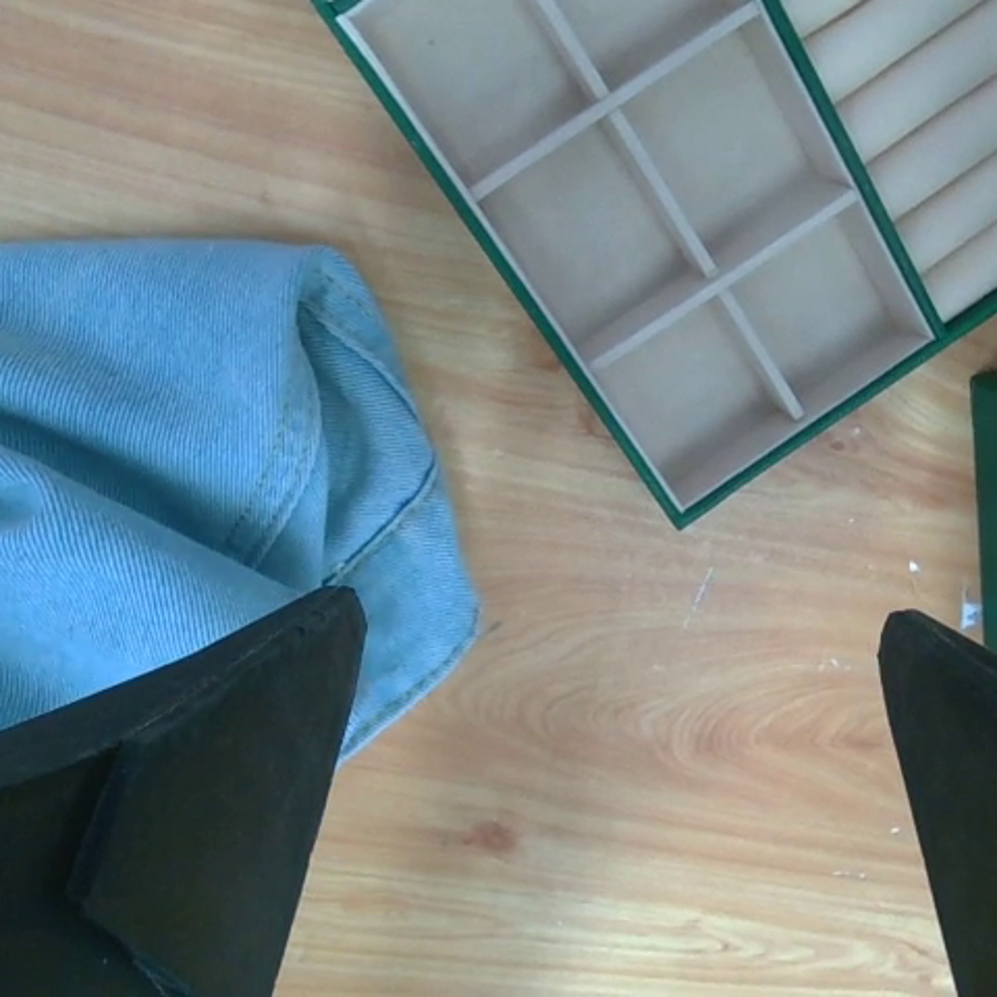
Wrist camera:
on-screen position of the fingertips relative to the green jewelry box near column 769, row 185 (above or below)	below
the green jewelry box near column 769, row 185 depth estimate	23.8 cm
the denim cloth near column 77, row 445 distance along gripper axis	5.0 cm
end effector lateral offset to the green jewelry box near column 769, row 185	right by 3.7 cm
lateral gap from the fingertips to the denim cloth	left by 11.9 cm
